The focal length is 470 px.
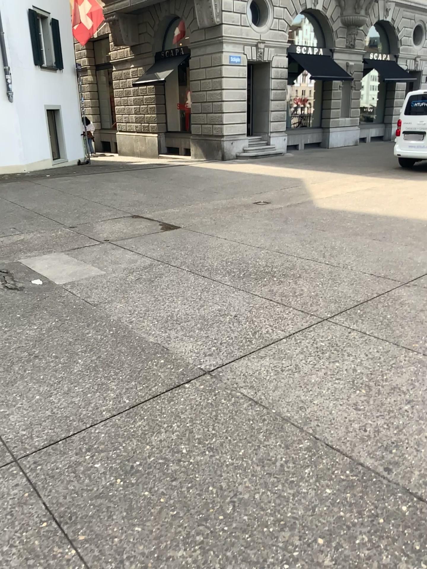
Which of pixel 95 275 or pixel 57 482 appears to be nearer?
pixel 57 482

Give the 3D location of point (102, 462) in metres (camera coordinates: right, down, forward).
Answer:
(-0.48, 0.81, 2.07)

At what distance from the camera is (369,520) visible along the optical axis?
5.67ft

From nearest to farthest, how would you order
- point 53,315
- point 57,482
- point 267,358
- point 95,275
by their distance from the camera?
point 57,482 < point 267,358 < point 53,315 < point 95,275

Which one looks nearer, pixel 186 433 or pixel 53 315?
pixel 186 433

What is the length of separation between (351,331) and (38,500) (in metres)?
2.14

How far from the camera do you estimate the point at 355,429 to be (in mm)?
2209

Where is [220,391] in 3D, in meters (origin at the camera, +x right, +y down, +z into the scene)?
(0.04, 0.62, 2.57)

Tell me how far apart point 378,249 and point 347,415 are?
9.67 ft

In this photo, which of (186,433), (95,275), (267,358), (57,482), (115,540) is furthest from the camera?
(95,275)

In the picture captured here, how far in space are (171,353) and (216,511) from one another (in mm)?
1304

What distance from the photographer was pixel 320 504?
1.80 meters

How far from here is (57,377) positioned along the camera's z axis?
2.76 metres

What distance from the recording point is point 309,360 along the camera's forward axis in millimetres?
2834

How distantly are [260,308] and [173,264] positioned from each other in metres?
1.43

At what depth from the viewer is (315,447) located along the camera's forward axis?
83.1 inches

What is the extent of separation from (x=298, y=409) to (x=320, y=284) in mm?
1812

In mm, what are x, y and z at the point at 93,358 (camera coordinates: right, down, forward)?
(-752, 503, 2980)

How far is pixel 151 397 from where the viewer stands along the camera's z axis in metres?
2.54

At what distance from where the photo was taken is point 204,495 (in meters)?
1.87

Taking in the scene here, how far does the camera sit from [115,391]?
261 cm

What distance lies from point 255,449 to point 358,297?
1.95 meters
